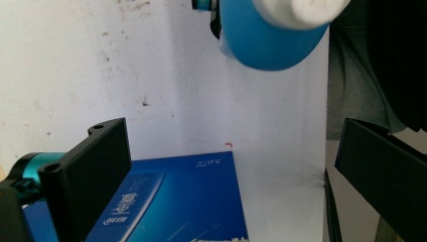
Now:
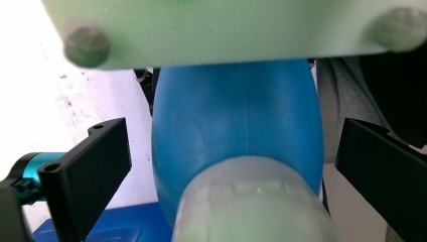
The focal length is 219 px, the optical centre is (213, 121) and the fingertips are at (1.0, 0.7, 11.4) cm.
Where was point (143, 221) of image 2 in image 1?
[168, 168]
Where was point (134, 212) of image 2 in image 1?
[159, 162]
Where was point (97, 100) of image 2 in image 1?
[132, 57]
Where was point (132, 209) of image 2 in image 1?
[154, 161]
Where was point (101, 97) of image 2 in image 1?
[136, 55]
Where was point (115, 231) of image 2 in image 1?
[141, 174]
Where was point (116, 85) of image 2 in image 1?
[151, 44]
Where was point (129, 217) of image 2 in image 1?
[153, 165]
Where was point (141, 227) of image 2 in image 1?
[165, 172]
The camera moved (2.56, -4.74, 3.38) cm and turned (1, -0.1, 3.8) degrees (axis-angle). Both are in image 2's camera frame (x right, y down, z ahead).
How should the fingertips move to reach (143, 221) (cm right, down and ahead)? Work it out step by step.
Match in image 1: (168, 168)
Lens distortion: small
Corrected for the turn = (168, 168) rotated by (-1, 0.1, -3.8) degrees = (172, 175)
Shift in y = 175 − 221 = -46 px
Pixels from centre = 175 − 121 = 54 px
Depth = (focal length × move down − pixels from centre × move ahead) ÷ shift = (219 × (-4.74) − 54 × 3.38) ÷ (-46) = (-1038.06 − 182.52) ÷ (-46) = -1220.58 ÷ (-46) = 26.5 cm
Right of the camera = (x − centre x) × depth ÷ focal length = (143 − 213) × 26.5 ÷ 219 = -8.5 cm
Down from the camera = (y − centre y) × depth ÷ focal length = (221 − 121) × 26.5 ÷ 219 = 12.1 cm
Offset = (right, down, depth) − fingertips = (-8.5, 12.1, 26.5) − (1.0, 0.7, 11.4) = (-9.5, 11.4, 15.1) cm
Between the fingers? no
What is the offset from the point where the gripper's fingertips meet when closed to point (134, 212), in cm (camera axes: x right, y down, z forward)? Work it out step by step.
Match in image 1: (159, 162)
Lens distortion: small
Corrected for the turn = (159, 162) rotated by (-1, 0.1, -3.8) degrees = (162, 169)
Shift in y = 169 − 212 = -43 px
Pixels from centre = 169 − 121 = 48 px
Depth = (focal length × move down − pixels from centre × move ahead) ÷ shift = (219 × (-4.74) − 48 × 3.38) ÷ (-43) = (-1038.06 − 162.24) ÷ (-43) = -1200.3 ÷ (-43) = 27.9 cm
Right of the camera = (x − centre x) × depth ÷ focal length = (134 − 213) × 27.9 ÷ 219 = -10.1 cm
Down from the camera = (y − centre y) × depth ÷ focal length = (212 − 121) × 27.9 ÷ 219 = 11.6 cm
Offset = (right, down, depth) − fingertips = (-10.1, 11.6, 27.9) − (1.0, 0.7, 11.4) = (-11.1, 10.9, 16.5) cm
Between the fingers? no
